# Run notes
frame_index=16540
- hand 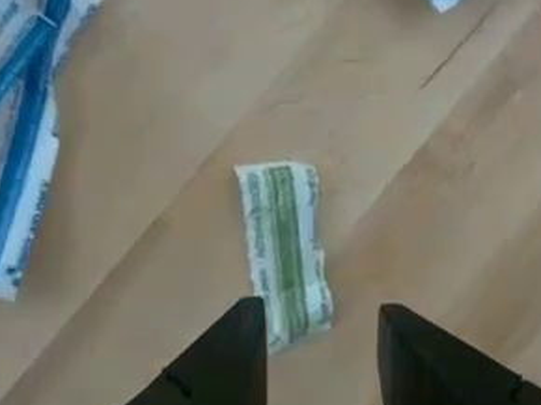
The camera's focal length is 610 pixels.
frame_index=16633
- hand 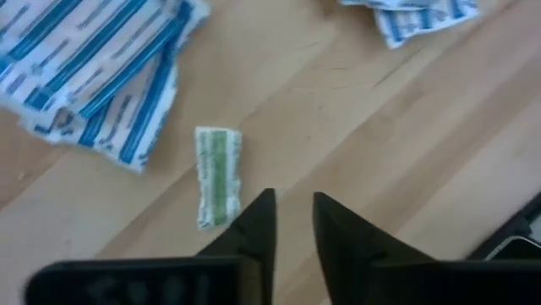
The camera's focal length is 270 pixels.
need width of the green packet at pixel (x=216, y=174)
Approx. 2.2 cm.
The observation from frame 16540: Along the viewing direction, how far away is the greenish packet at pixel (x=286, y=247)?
Approx. 17.4 cm.
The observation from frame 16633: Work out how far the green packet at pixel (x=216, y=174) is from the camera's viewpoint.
Approx. 14.1 cm.
